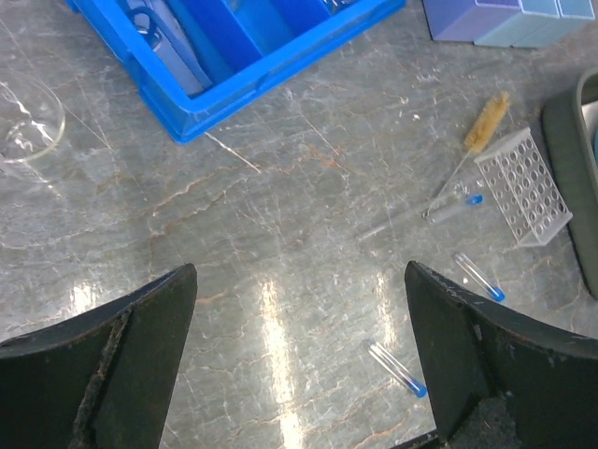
Moving the brush at (478,137) toward the blue plastic bin at (254,46): is that a move to the left or to the right in this view?
Left.

With respect to the picture, does the brush at (478,137) head down or up to reach the blue plastic bin at (254,46)?
Up.

If the robot picked up the brush at (478,137) and set it down at the blue plastic bin at (254,46), would the object move farther from the camera or closer to the camera?
Closer.

